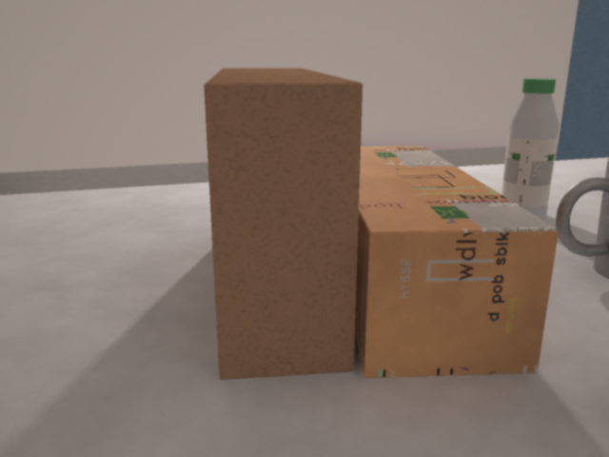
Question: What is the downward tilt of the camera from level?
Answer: About 18°

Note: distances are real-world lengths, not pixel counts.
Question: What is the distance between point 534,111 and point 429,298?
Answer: About 342 mm

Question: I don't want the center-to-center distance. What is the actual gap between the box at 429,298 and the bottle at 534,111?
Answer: About 110 mm

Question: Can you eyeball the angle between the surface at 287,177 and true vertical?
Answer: About 0°

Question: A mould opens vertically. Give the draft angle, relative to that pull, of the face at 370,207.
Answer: About 90°

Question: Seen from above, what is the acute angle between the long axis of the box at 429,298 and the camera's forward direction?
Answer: About 3°

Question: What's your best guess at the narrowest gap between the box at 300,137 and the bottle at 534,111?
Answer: About 219 mm

